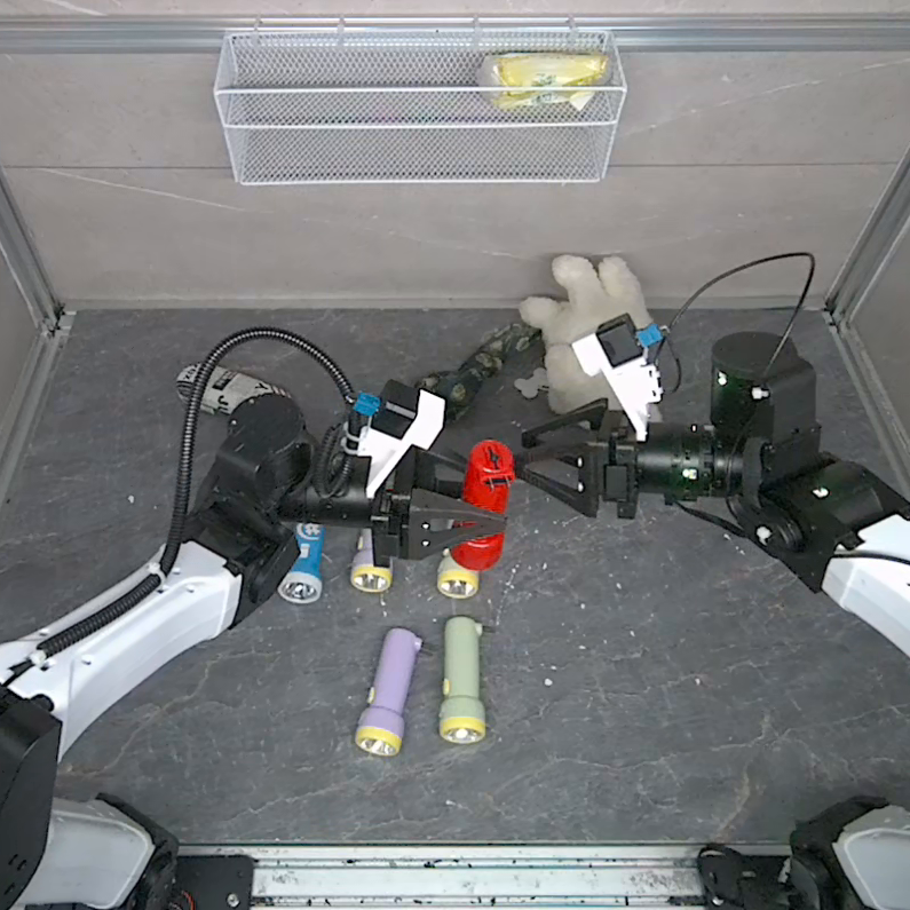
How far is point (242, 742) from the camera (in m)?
0.845
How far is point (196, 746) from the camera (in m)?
0.844
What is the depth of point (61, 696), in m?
0.457
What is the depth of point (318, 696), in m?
0.873
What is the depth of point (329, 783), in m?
0.821
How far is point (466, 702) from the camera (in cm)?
83.5
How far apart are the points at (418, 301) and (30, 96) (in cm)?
57.0
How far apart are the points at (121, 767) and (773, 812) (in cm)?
64.0
